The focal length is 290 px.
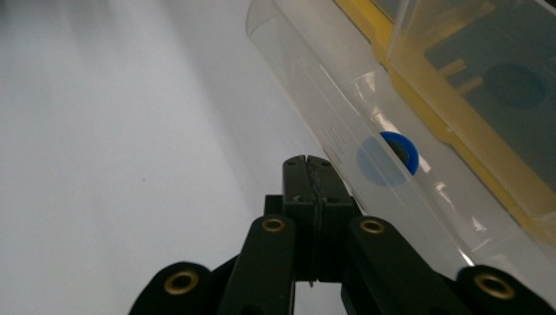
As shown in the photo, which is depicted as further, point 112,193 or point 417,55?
point 112,193

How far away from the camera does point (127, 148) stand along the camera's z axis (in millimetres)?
210

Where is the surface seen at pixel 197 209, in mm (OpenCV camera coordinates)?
(-52, 34, 185)

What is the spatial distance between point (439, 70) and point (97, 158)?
0.783ft

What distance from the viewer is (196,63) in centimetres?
22.9

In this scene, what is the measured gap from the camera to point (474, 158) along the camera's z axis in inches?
6.20

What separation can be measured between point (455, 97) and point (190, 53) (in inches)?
7.66

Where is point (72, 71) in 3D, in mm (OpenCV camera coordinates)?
(-180, -75, 248)

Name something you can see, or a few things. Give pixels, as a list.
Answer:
- clear plastic drawer (367, 130)
- round blue disc (392, 152)

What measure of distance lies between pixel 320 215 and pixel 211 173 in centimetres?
12.8

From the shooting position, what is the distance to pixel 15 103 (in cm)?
24.4

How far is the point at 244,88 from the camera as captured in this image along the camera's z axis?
0.213 metres

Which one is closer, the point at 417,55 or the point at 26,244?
the point at 417,55

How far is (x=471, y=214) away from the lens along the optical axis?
0.524ft

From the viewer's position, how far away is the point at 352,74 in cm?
20.3

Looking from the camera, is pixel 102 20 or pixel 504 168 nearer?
pixel 504 168

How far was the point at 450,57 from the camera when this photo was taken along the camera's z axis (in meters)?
0.157

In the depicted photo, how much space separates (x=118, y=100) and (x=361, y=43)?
19.5 cm
